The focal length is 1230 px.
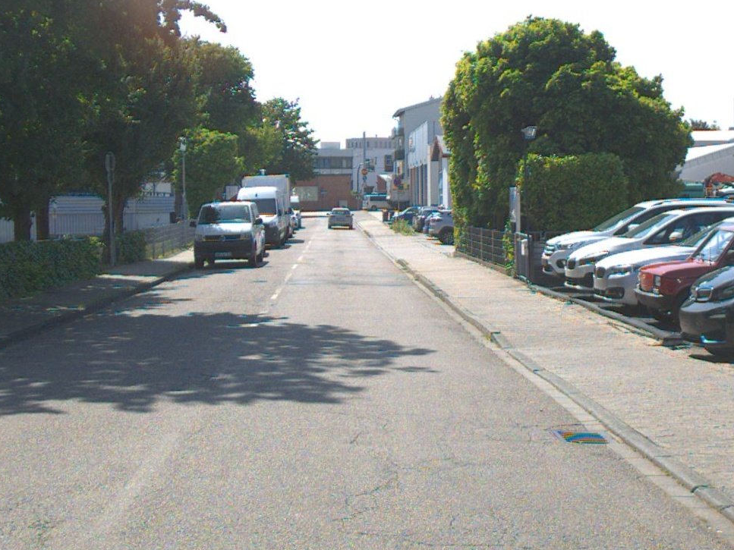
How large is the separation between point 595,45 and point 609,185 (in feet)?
16.0

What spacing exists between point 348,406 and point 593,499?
3738mm

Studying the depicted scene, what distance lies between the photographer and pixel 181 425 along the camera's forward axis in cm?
949

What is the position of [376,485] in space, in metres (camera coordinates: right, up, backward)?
(0.06, -1.20, -7.38)

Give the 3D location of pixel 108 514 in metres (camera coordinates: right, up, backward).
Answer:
(-1.40, -1.24, -6.71)

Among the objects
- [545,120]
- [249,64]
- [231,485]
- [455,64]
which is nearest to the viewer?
[231,485]

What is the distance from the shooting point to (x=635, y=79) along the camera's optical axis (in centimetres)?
3277

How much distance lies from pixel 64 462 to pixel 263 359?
5.83 meters

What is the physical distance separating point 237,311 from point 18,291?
6050 mm

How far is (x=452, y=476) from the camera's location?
25.3 feet

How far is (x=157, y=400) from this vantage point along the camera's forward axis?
10971 mm

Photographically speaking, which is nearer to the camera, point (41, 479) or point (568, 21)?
point (41, 479)

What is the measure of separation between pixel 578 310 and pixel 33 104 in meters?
9.61

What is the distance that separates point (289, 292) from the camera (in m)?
25.6

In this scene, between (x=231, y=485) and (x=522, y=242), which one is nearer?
(x=231, y=485)

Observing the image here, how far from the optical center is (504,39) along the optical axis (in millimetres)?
32302

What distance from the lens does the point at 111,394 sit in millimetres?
11359

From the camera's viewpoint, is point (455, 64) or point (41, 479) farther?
point (455, 64)

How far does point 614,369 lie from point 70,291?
625 inches

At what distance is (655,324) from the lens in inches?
664

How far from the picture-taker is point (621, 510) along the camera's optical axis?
679 cm

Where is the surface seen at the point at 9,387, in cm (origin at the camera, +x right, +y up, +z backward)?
(-352, -105, -1216)

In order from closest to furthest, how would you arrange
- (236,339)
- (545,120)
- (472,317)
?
1. (236,339)
2. (472,317)
3. (545,120)
